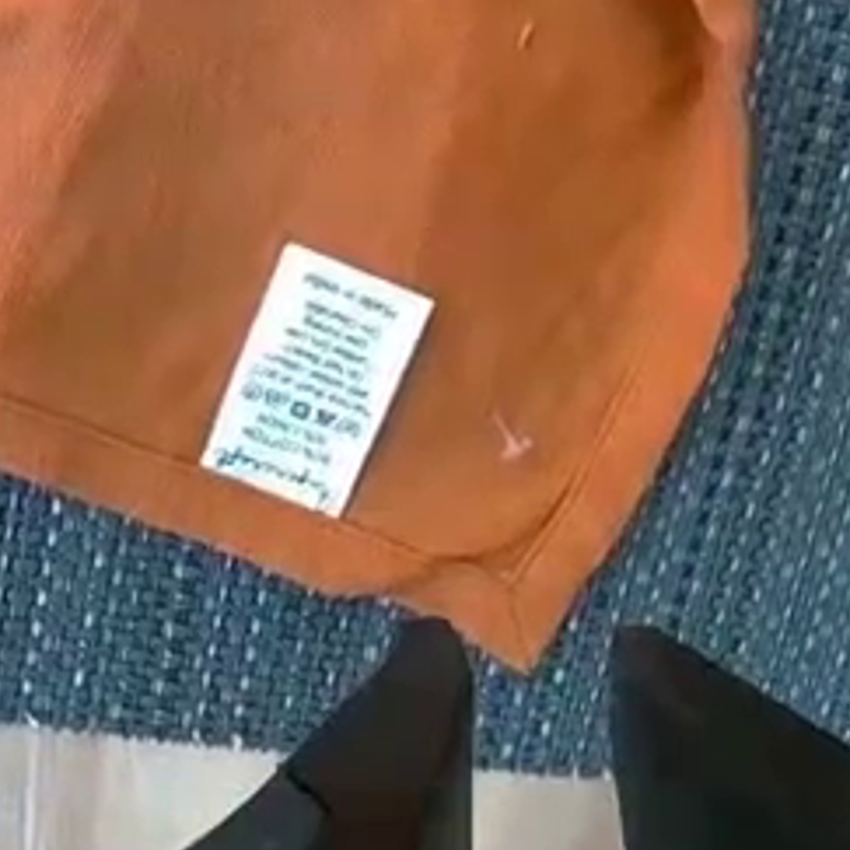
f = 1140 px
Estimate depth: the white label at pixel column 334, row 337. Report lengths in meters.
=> 0.188 meters from the camera.
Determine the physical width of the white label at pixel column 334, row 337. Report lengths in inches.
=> Approximately 1.0 inches.
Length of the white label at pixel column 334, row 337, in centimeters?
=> 4.0 centimeters end to end.
